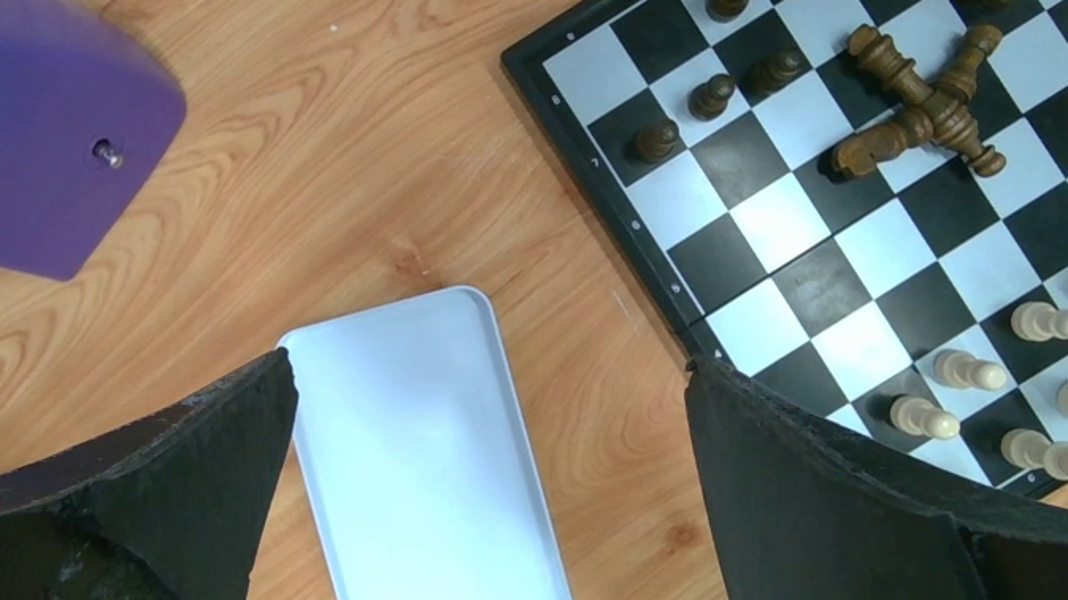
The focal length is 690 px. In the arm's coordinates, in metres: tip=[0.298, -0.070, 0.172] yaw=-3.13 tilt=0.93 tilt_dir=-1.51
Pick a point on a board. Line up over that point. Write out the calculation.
Board: pixel (822, 276)
Where the gripper would land: (515, 337)
Error right in the image ≈ 0.130 m
Error up in the image ≈ 0.027 m
Image right, in the arm's axes = (cos(yaw), sin(yaw)) = (cos(-3.13), sin(-3.13)) = (-1.000, -0.012)
Image up, in the arm's axes = (-sin(yaw), cos(yaw)) = (0.012, -1.000)
Move = error right × image right + error up × image up = 0.130 × (-1.000, -0.012) + 0.027 × (0.012, -1.000) = (-0.130, -0.029) m
New position = tip + move = (0.298, -0.070) + (-0.130, -0.029) = (0.168, -0.099) m
Distance to move = √((-0.130)² + (-0.029)²) = 0.133 m
Lined up already (within 0.02 m)? 0.133 ≥ 0.02, so no
